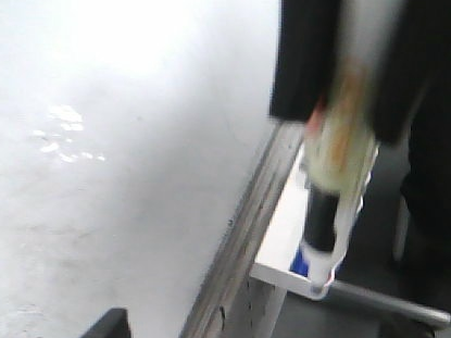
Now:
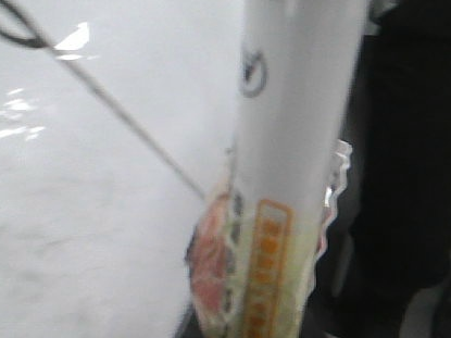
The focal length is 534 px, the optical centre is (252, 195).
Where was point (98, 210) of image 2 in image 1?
[117, 204]
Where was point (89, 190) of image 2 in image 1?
[108, 188]
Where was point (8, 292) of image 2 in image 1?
[49, 278]
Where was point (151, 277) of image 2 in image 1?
[171, 255]
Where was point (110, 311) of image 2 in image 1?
[137, 286]
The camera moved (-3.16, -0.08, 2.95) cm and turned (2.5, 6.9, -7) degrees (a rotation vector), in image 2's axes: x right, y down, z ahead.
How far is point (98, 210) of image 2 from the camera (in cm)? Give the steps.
Same point in image 1: (117, 204)
Lens distortion: small
Corrected for the turn = (117, 204) rotated by (-2.5, -6.9, 7) degrees = (44, 207)
Parallax in x = 44 - 98 = -54 px
Pixels from centre = 44 - 252 = -208 px
Depth = (focal length * move right - pixels from centre * move ahead) / parallax = (534 * (-3.16) - (-208) * 2.95) / (-54) = (-1687.44 - (-613.6)) / (-54) = -1073.84 / (-54) = 19.9 cm
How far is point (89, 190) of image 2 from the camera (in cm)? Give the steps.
Same point in image 1: (108, 188)
Lens distortion: small
Corrected for the turn = (108, 188) rotated by (-2.5, -6.9, 7) degrees = (37, 189)
Parallax in x = 37 - 89 = -52 px
Pixels from centre = 37 - 252 = -215 px
Depth = (focal length * move right - pixels from centre * move ahead) / parallax = (534 * (-3.16) - (-215) * 2.95) / (-52) = (-1687.44 - (-634.25)) / (-52) = -1053.19 / (-52) = 20.3 cm
